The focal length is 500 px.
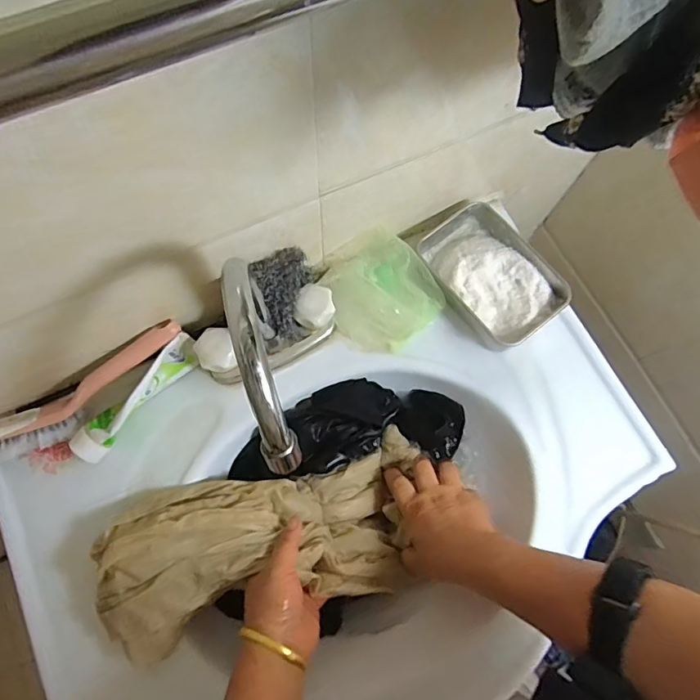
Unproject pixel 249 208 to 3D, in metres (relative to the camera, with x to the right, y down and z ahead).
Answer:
(-0.077, -0.109, 0.385)

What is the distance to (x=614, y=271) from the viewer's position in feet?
2.178

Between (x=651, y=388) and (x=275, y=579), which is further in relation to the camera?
(x=651, y=388)

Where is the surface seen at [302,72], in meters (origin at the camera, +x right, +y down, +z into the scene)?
(-0.027, -0.158, 0.286)

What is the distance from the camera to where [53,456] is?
0.490 metres

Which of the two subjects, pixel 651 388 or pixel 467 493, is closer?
pixel 467 493

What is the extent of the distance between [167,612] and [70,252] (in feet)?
0.988

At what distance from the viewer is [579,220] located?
0.681 metres

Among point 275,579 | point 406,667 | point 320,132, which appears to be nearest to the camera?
point 320,132

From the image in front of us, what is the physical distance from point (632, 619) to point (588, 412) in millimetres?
240

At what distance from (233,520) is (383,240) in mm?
315

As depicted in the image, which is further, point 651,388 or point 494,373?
point 651,388

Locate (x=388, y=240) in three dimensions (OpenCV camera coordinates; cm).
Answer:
(4.1, -11.7, 53.5)

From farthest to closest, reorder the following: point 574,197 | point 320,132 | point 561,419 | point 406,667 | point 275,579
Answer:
point 574,197
point 561,419
point 406,667
point 275,579
point 320,132

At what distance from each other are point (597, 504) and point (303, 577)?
289 mm

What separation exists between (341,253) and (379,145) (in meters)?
0.150

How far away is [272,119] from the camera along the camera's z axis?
1.022 feet

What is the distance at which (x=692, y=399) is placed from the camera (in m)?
0.644

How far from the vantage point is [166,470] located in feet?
1.661

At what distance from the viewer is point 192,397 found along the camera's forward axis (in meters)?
0.510

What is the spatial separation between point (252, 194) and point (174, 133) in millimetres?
89

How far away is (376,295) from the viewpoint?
1.713 ft

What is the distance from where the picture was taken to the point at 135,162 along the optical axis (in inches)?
11.86
